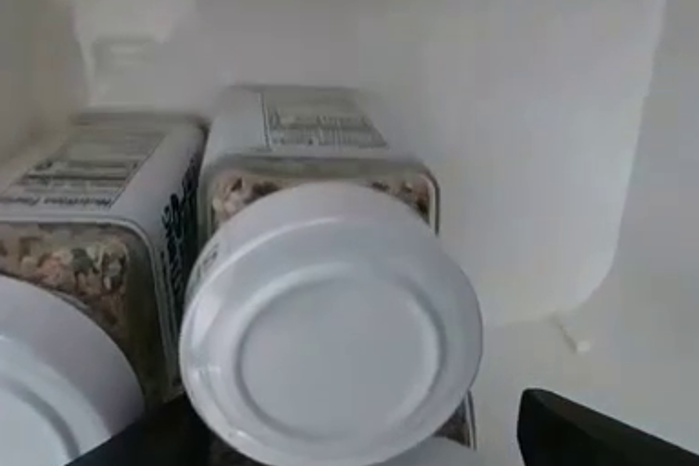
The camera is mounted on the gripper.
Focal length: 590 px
(1) Side offset from my fingertips to the white-lidded spice jar at (330, 341) in mm? Count right as positive.
Solution: -6
(2) Using the camera on my hand, how far up or down is the white-lidded spice jar at (330, 341) from where I point in mm? Positive means up.
Solution: +23
